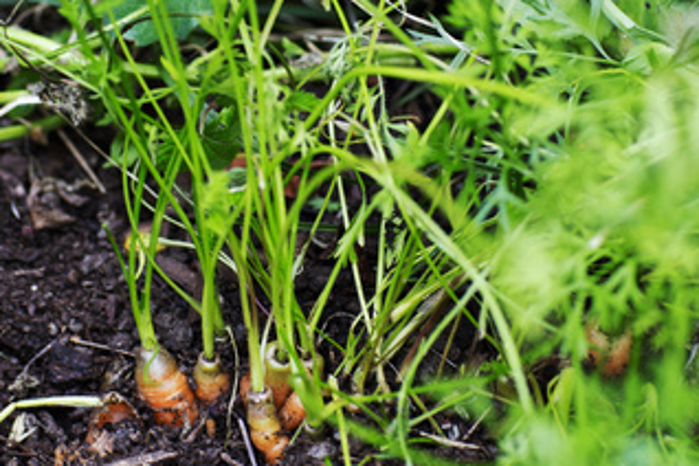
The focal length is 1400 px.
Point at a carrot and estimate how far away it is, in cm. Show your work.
Location: (165, 387)
Endpoints: (141, 350), (187, 427)
Span in pixels = sqrt((187 - 141)^2 + (427 - 350)^2) = 90 px
Actual span: about 3.4 cm
Distance = focal length * actual span / span in pixels = 1400 * 3.4 / 90 = 52.9 cm
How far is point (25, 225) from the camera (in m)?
0.59
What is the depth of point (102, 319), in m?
0.56
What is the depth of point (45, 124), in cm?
59.9
